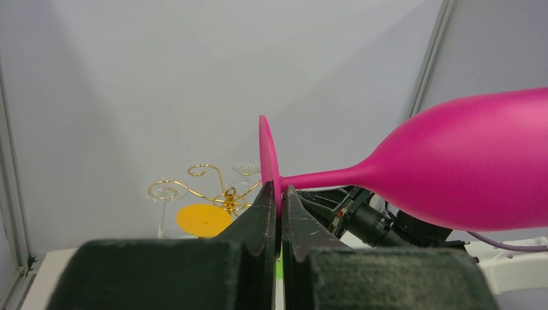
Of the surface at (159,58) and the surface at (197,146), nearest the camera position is the surface at (159,58).
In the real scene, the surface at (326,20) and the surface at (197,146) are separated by 52 centimeters, point to point.
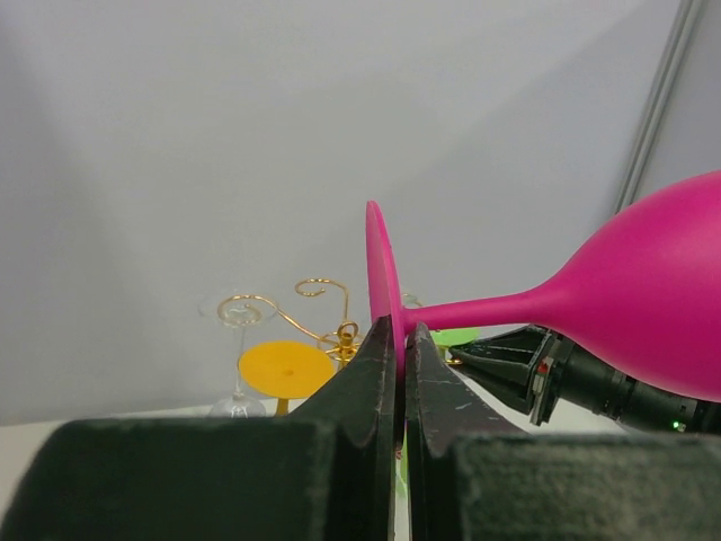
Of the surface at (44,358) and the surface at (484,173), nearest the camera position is the surface at (44,358).
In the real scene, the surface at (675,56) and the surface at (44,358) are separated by 123 centimeters, point to point.
